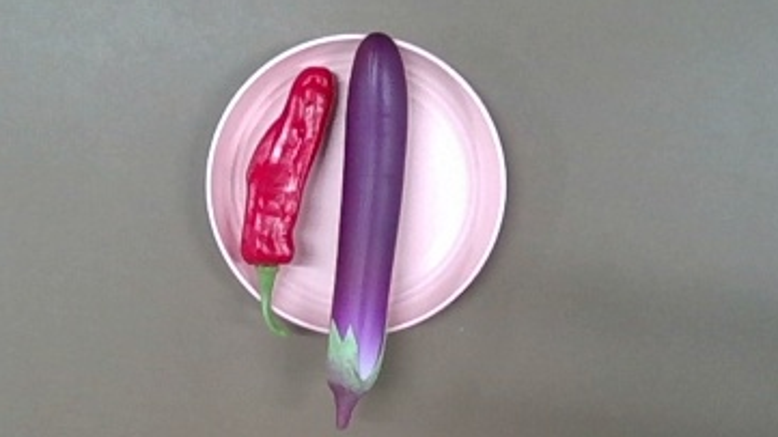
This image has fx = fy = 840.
Compute the real length of the eggplant seen at (365, 203). Use a full sentence.
The length of the eggplant seen at (365, 203) is about 23.6 cm.
What does the eggplant seen at (365, 203) measure across? Use a full sentence.
The eggplant seen at (365, 203) has a width of 3.7 cm.
distance camera the pink plate seen at (462, 194)
Use a full sentence.
The distance between the lens and the pink plate seen at (462, 194) is 56.3 cm.
camera to the eggplant seen at (365, 203) distance pls
Use a full sentence.
Along the camera's viewing axis, the eggplant seen at (365, 203) is 53.0 cm out.
